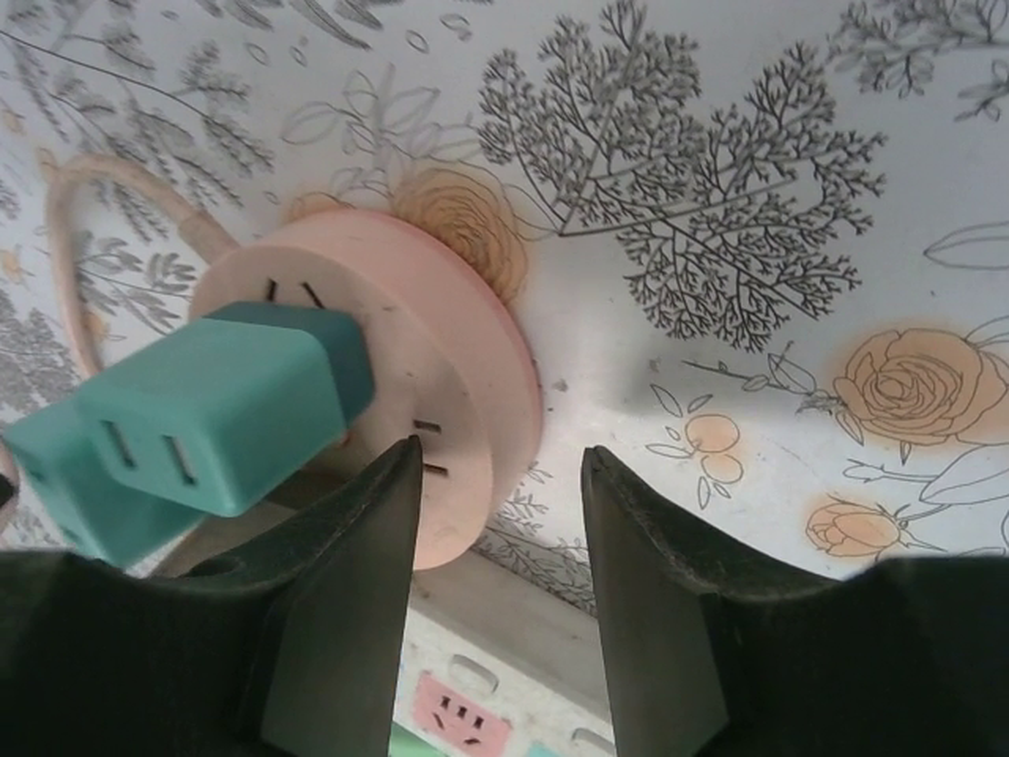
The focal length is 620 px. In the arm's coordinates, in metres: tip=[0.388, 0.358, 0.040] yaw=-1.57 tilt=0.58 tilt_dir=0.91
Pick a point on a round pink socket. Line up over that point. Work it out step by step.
Round pink socket: at (459, 338)
Going straight down, the gripper lands at: (500, 455)
Error right in the picture ≈ -0.011 m
Error up in the picture ≈ 0.029 m
Picture right, in the arm's axes = (cos(yaw), sin(yaw)) = (cos(-1.57), sin(-1.57)) = (0.001, -1.000)
Picture up, in the arm's axes = (-sin(yaw), cos(yaw)) = (1.000, 0.001)
Move = error right × picture right + error up × picture up = -0.011 × (0.001, -1.000) + 0.029 × (1.000, 0.001) = (0.029, 0.011) m
Target = tip + move = (0.388, 0.358) + (0.029, 0.011) = (0.417, 0.369) m
Length of the move = √(0.029² + 0.011²) = 0.031 m
Lined up before the move (within 0.02 m)? 0.031 ≥ 0.02, so no
